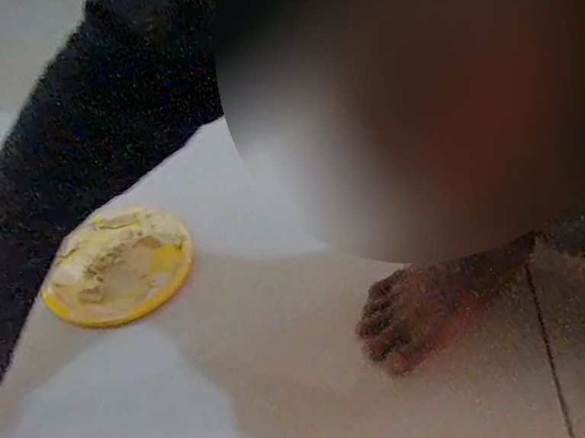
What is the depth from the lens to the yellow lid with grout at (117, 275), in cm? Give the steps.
Edges: (50, 269), (191, 269)
True size across the line of sight ≈ 18.6 cm
Size in pixels = 191 - 50 = 141 px
Focal length ≈ 480 px
Depth = focal length * true size / size in pixels = 480 * 18.6 / 141 = 63.3 cm
